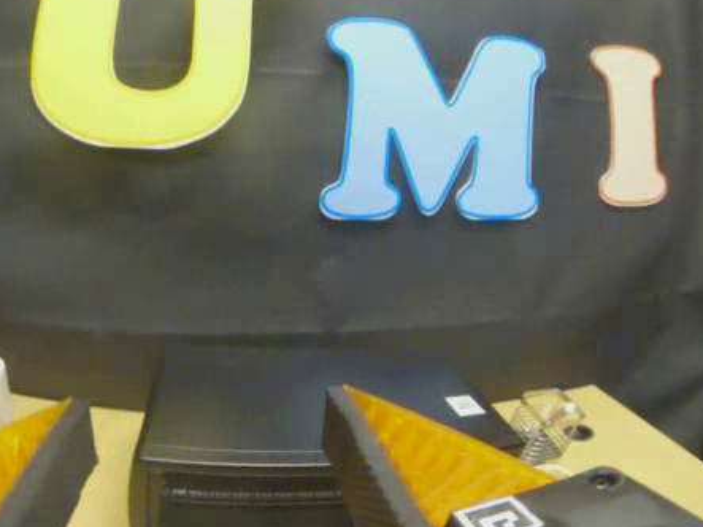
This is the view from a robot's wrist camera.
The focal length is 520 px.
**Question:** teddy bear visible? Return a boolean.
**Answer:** False

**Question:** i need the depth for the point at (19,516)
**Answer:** About 78 mm

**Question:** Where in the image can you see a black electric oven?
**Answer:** (270,419)

